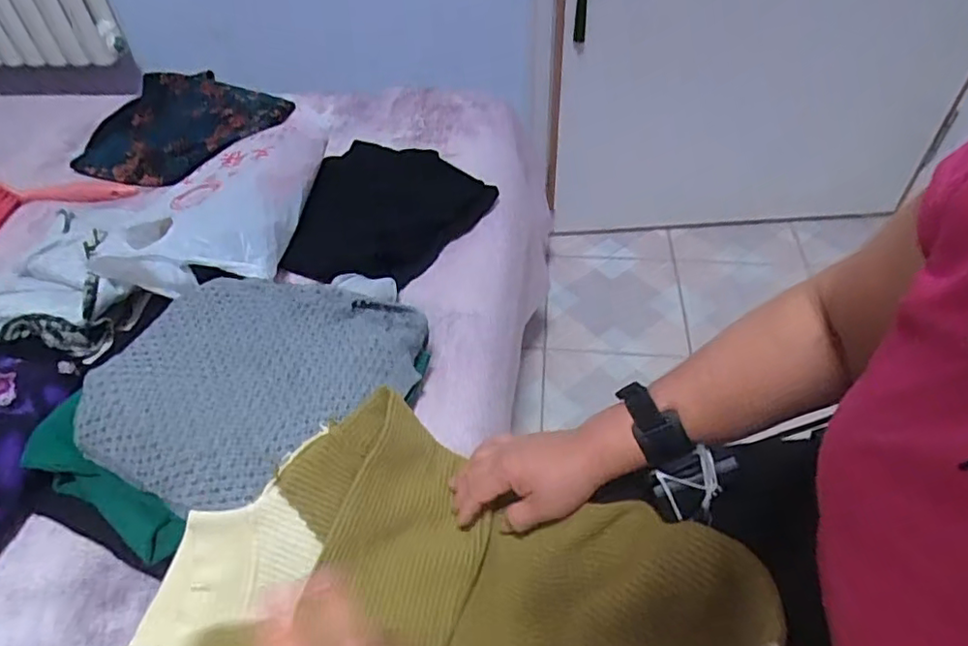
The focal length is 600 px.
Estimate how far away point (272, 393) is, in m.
0.546
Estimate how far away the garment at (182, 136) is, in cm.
111.9
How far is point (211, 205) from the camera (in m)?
0.783
